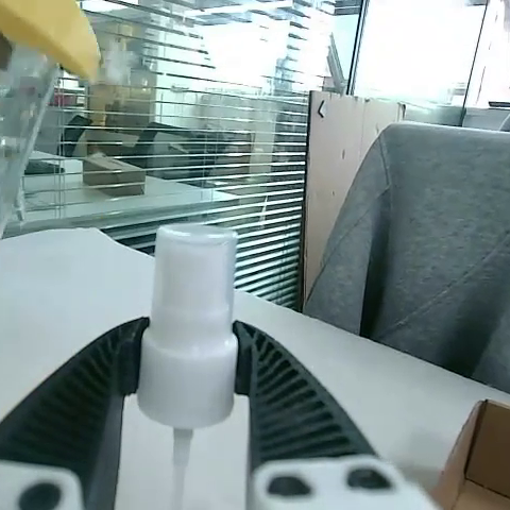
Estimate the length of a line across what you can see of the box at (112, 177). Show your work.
Real size ≈ 5.9 cm
Opposite edges: (107, 194), (119, 161)
Apparent size = √((119 − 107)² + (194 − 161)²) = 35 px
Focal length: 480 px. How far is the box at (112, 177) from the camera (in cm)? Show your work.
Depth = focal length × real size / apparent size = 480 × 5.9 / 35 = 80.9 cm
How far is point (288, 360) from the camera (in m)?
0.12
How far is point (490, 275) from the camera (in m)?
0.40
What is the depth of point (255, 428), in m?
0.09
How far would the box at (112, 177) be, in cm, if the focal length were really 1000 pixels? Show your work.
Depth = focal length × real size / apparent size = 1000 × 5.9 / 35 = 168.6 cm
